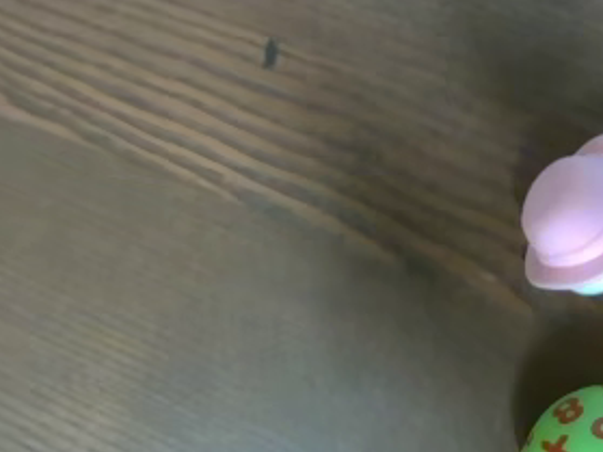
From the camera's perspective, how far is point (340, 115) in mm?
327

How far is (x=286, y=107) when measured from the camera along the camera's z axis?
0.331m

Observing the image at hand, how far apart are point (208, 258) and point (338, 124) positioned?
0.085 m

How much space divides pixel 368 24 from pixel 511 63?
0.069 meters

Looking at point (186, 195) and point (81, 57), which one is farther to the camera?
point (81, 57)

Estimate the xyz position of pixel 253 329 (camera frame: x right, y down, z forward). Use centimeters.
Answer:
(-2.1, 4.5, 30.3)

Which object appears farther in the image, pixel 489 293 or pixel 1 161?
pixel 1 161

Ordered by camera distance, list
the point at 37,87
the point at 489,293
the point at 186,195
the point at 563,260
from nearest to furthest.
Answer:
the point at 563,260, the point at 489,293, the point at 186,195, the point at 37,87

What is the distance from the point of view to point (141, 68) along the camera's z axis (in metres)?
0.342

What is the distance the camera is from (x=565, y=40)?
329 millimetres

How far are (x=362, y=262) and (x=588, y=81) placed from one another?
133mm

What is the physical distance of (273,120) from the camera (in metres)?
0.329

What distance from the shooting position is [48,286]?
0.316m

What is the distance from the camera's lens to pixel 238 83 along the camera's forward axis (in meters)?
0.336

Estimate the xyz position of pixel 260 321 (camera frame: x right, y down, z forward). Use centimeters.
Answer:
(-1.8, 4.2, 30.4)

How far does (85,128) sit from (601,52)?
0.792ft

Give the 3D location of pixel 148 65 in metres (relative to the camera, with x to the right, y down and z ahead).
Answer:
(-0.073, -0.075, 0.342)

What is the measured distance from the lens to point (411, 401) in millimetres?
289

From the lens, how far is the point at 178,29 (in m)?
0.347

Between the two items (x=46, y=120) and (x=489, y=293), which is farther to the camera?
(x=46, y=120)

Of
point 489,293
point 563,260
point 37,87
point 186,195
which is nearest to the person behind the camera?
point 563,260

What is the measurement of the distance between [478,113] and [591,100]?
0.051 metres

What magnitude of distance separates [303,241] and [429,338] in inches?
2.72
